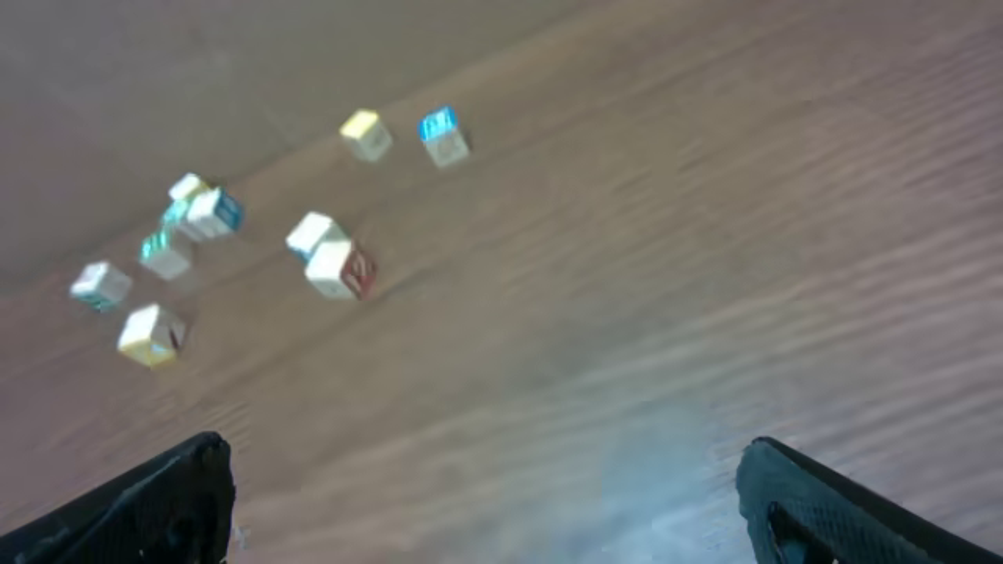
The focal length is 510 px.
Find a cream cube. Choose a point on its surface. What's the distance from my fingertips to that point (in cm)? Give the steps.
Where the fingertips would meet: at (495, 466), depth ≈ 9.5 cm
Cream cube: at (151, 337), depth ≈ 37.9 cm
Forward = object depth - fingertip depth = 37.9 - 9.5 = 28.4 cm
Right of the fingertips ≈ -26.0 cm
Down from the fingertips ≈ 0.9 cm
Straight-line distance = sqrt(forward^2 + right^2 + down^2) = sqrt(28.4^2 + (-26.0)^2 + 0.9^2) = 38.5 cm
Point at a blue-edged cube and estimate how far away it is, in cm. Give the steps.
Location: (441, 133)
Edges: (431, 113), (455, 162)
Size in the image = sqrt((455 - 431)^2 + (162 - 113)^2) = 55 px
Actual size ≈ 4.4 cm
Distance = focal length * actual size / size in the image = 510 * 4.4 / 55 = 40.8 cm
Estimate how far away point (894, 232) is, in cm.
25.0
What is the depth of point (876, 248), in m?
0.25
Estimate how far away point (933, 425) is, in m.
0.20
